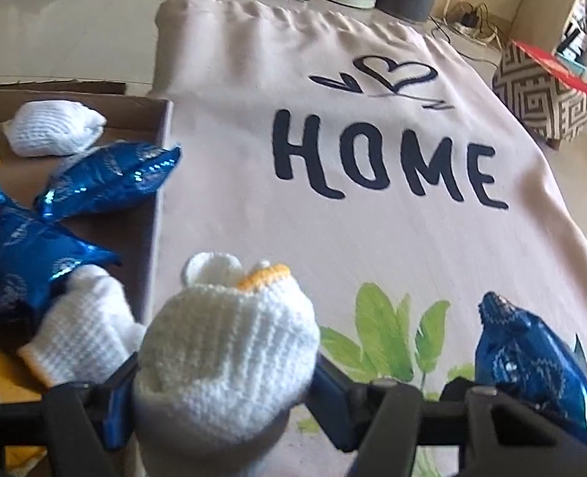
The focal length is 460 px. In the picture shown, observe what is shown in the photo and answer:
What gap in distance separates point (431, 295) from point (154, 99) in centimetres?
28.5

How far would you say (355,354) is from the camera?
0.30m

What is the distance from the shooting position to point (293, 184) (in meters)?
0.40

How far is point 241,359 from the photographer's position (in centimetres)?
10.7

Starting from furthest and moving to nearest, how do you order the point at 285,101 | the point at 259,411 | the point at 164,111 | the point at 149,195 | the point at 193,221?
the point at 285,101
the point at 164,111
the point at 193,221
the point at 149,195
the point at 259,411

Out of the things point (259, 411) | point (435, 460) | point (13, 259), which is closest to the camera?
point (259, 411)

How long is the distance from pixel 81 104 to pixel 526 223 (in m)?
0.46

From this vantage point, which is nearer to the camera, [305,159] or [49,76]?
[305,159]

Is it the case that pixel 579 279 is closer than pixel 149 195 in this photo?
No

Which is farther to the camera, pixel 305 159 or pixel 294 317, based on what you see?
pixel 305 159

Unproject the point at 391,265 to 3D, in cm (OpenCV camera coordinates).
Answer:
(7.9, 2.1, 36.1)

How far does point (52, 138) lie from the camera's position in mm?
311

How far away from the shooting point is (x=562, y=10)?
5.202 feet

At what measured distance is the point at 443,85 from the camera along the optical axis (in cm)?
53.3

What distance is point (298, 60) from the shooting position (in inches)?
19.75

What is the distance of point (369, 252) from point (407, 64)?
0.983ft

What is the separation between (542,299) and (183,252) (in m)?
0.32

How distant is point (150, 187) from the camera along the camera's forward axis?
0.29 metres

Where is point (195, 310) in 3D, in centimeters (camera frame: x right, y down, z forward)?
(-2.5, 1.8, 11.2)

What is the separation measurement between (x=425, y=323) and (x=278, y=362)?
9.64 inches

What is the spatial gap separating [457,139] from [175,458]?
1.507 ft

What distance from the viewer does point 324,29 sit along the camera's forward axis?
0.59 m

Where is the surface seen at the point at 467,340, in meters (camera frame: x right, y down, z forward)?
(0.136, 0.076, 0.327)
